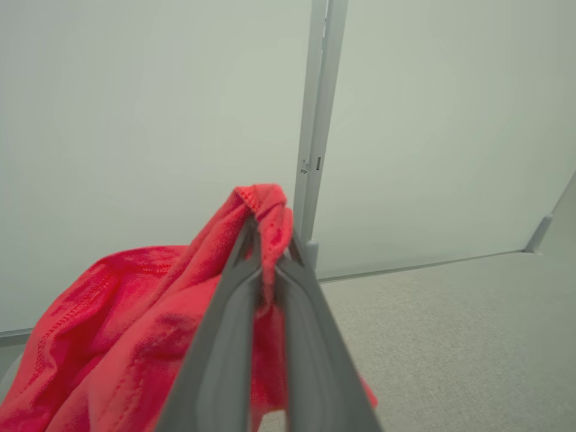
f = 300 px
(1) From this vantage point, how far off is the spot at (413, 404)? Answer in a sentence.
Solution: The spot at (413, 404) sits about 38 centimetres away.
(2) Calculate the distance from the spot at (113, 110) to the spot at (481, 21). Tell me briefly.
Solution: Roughly 81 centimetres.
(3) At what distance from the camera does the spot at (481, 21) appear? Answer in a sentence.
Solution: It's about 66 centimetres away.
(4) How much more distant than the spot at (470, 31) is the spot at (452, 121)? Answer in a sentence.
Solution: Depth difference is 11 centimetres.
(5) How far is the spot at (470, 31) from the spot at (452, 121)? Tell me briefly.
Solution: About 20 centimetres.
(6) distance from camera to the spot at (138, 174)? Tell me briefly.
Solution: Somewhere near 60 centimetres.
